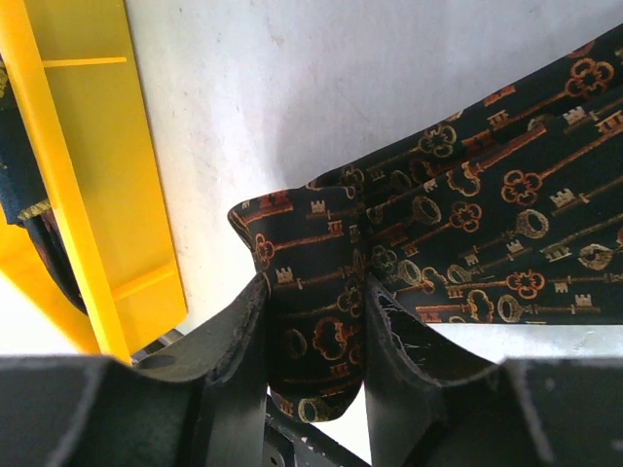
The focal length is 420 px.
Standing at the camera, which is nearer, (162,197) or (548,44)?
(548,44)

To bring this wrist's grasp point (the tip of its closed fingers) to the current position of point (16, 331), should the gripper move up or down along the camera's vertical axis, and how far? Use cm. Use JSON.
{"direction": "down", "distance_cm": 9.9}

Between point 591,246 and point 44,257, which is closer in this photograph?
point 591,246

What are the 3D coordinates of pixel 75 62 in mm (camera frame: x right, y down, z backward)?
(-109, -79, -196)

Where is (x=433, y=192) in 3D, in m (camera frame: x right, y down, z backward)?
(0.038, -0.013, -0.127)

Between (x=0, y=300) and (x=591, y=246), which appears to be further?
(x=0, y=300)

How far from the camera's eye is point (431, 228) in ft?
0.432

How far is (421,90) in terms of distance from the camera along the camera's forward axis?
0.421 ft

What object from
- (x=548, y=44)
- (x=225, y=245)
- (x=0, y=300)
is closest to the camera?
(x=548, y=44)

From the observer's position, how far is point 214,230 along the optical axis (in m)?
0.237

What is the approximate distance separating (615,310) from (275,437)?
22.2cm

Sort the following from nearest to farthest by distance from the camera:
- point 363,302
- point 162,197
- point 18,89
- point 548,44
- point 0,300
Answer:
point 548,44
point 363,302
point 18,89
point 162,197
point 0,300

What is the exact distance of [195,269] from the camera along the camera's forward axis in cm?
26.8

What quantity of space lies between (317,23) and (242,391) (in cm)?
12.2

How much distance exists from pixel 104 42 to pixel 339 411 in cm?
20.2

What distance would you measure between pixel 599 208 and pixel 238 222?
9.9cm

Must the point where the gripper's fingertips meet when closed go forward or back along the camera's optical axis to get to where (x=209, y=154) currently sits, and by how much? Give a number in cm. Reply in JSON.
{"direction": "forward", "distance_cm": 6.5}

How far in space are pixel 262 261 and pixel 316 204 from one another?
0.078 ft

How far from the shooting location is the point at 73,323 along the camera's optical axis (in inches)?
11.96

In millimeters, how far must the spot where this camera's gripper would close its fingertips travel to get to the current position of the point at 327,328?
29

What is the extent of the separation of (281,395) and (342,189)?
6.6 cm

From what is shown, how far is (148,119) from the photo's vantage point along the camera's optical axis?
24.1 cm

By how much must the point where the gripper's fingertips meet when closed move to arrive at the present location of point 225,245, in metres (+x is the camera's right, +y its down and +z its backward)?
(-0.051, -0.011, -0.085)

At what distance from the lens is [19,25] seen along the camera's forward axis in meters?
0.173

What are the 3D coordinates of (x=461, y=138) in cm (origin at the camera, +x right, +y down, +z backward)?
(4.3, -2.7, -11.7)

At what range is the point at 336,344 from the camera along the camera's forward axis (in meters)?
0.123

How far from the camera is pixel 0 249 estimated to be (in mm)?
397
